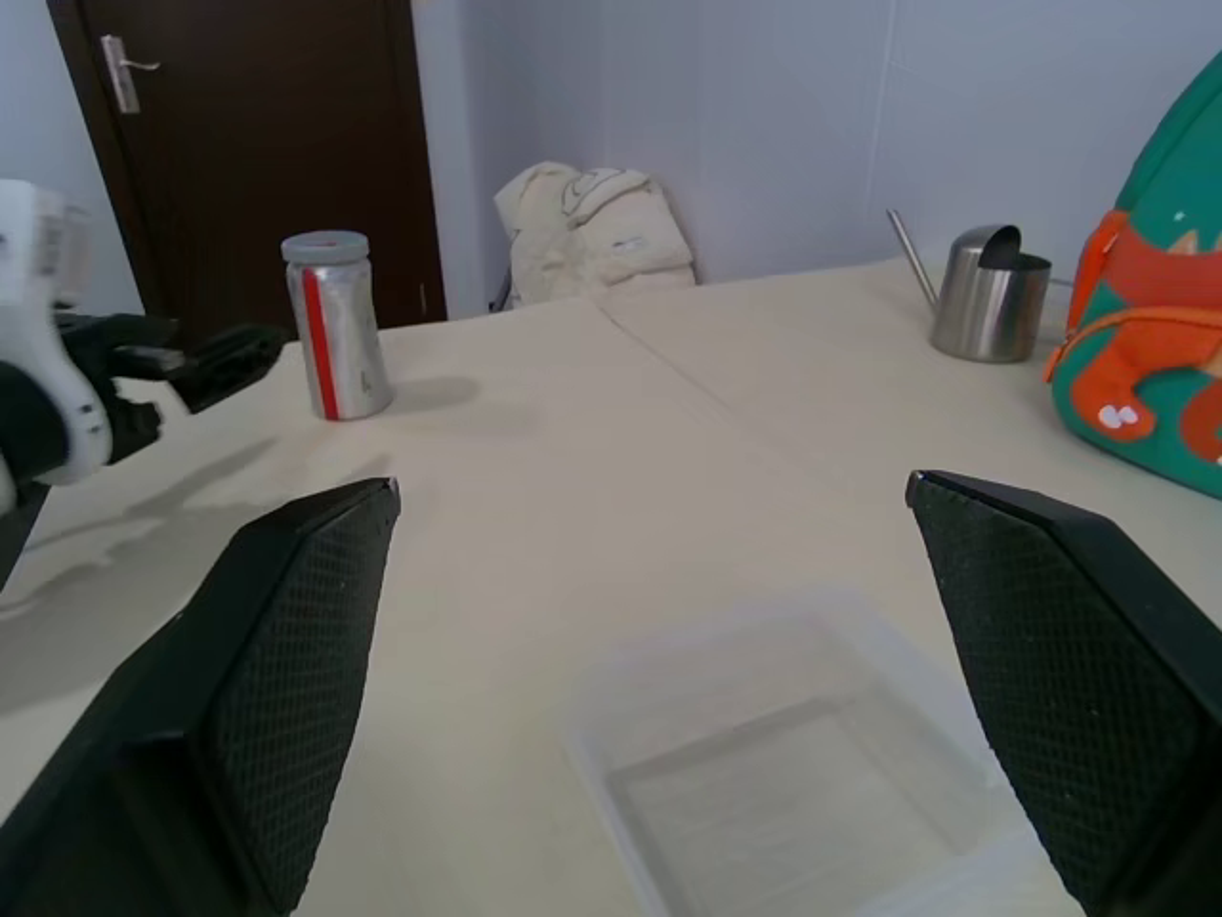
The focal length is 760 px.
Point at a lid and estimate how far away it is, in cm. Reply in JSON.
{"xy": [333, 247], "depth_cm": 45.5}
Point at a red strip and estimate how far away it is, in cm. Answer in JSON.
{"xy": [316, 323], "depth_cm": 46.2}
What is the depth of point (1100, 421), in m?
0.43
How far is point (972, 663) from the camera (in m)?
0.09
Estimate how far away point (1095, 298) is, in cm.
46.2
